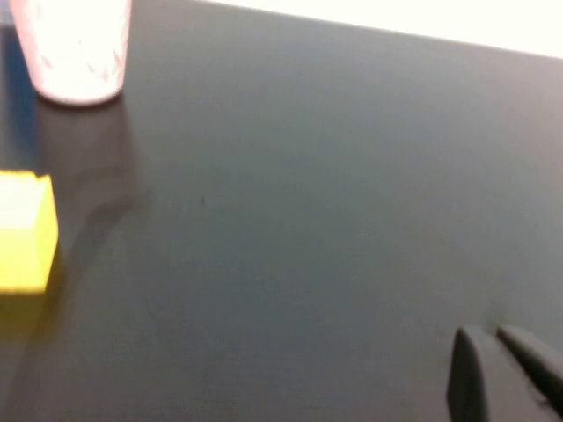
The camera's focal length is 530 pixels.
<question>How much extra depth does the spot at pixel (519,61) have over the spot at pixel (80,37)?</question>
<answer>21.9 cm.</answer>
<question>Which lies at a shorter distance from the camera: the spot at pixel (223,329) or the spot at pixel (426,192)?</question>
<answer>The spot at pixel (223,329).</answer>
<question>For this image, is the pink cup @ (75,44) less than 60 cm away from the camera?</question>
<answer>Yes.</answer>
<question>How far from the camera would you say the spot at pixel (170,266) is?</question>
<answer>25.8 cm.</answer>
